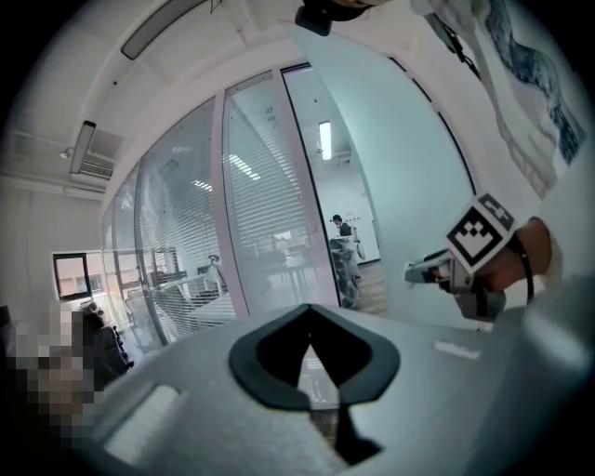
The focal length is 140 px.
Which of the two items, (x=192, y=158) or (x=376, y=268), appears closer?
(x=192, y=158)

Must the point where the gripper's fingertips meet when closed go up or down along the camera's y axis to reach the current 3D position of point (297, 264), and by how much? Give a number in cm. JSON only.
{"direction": "down", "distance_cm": 6.7}

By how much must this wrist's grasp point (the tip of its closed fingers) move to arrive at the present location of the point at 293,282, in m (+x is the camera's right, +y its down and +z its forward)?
(-0.045, 0.142, 0.441)

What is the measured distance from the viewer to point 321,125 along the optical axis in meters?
1.842

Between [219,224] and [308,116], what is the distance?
2.842m

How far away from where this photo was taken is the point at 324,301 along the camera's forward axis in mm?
526

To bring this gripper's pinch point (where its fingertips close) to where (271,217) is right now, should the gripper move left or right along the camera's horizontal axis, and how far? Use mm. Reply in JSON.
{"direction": "left", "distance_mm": 134}

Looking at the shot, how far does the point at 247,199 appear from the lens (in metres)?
0.590

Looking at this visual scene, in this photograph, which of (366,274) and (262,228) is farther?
(366,274)

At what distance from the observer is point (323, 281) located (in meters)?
0.528

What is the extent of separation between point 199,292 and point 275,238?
54.5 cm

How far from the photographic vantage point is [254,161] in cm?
58.9

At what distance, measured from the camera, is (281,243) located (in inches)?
22.10

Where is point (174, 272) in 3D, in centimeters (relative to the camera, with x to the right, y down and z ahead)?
(-78.8, 23.8, 66.6)

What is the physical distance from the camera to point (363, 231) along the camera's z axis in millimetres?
3790

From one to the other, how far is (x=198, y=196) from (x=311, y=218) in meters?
0.614

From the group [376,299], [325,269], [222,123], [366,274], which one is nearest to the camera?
[325,269]

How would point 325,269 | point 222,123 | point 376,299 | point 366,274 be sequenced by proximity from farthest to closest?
point 366,274 > point 376,299 > point 222,123 > point 325,269

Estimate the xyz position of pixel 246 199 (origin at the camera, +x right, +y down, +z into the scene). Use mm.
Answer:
(-248, -157, 590)

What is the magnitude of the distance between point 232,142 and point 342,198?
3678 millimetres

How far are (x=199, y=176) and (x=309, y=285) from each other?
2.627ft

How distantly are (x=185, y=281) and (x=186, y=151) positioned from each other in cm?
81.5

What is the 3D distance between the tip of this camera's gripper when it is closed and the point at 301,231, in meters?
0.443

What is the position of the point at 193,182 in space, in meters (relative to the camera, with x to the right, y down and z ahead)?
(-0.608, -0.290, 0.641)

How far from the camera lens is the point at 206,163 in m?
0.628

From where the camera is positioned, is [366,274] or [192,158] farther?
[366,274]

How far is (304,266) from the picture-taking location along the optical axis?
544 millimetres
